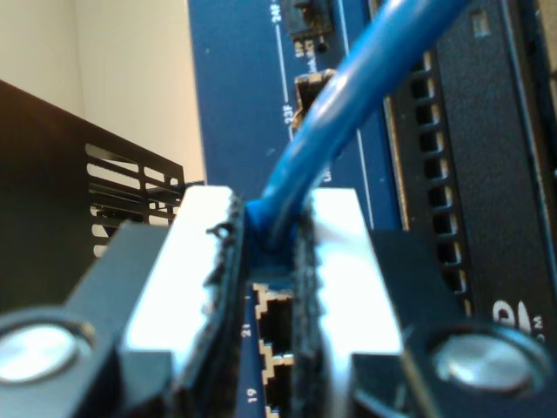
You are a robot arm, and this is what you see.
### Depth estimate for the surface at x=71, y=192, please. Report lengths in mm. Digits only.
349

### From where this photo was taken, how far away is the surface at x=485, y=252? Report lengths in mm. Digits only.
103

### Along the viewing direction, how far away is the surface at x=153, y=219? Report lengths in mm. Digits only.
477

### depth of the surface at x=454, y=195
Report lengths in mm. Digits only.
106

